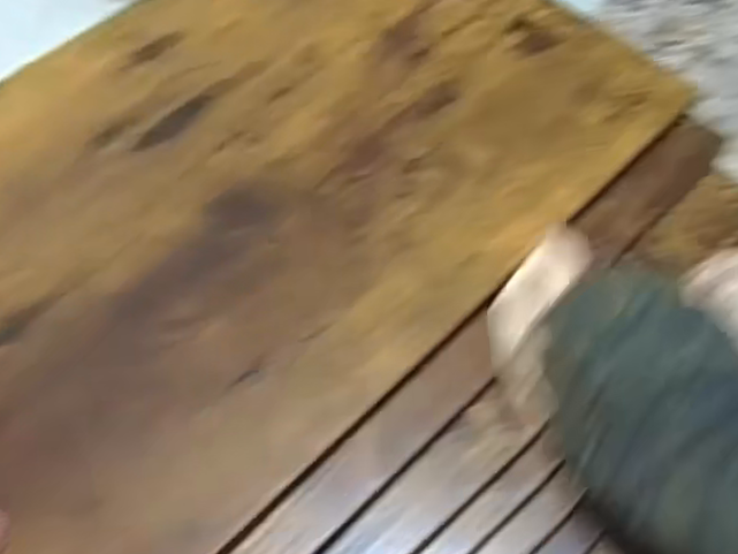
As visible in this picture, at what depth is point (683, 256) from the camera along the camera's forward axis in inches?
16.15

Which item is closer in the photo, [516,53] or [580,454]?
[580,454]

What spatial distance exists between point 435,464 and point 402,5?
27.3cm

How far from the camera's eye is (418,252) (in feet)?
1.29

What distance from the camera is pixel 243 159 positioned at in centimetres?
43.6

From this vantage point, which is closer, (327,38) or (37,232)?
(37,232)

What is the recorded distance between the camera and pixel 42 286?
0.40 metres

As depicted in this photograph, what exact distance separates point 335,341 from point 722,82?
447 millimetres

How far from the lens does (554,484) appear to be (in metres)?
0.36

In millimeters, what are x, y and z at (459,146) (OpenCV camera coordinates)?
(51, -66, 430)

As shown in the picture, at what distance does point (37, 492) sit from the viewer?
1.113 feet

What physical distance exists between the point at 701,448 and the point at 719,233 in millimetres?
159

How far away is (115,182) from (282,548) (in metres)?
0.20

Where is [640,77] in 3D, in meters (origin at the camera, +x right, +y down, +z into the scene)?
(0.154, -0.110, 0.448)

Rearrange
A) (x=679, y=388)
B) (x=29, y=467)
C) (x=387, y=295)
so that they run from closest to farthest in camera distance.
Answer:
(x=679, y=388)
(x=29, y=467)
(x=387, y=295)

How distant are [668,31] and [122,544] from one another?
0.59 metres

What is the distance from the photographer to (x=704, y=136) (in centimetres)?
44.1

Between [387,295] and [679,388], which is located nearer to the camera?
[679,388]

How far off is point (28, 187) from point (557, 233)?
256 mm

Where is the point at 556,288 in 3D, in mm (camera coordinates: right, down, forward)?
(89, 6, 369)

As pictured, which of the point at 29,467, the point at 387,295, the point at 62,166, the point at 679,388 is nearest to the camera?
the point at 679,388

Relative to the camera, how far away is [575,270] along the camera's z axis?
1.223 feet

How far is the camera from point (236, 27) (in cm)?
48.9
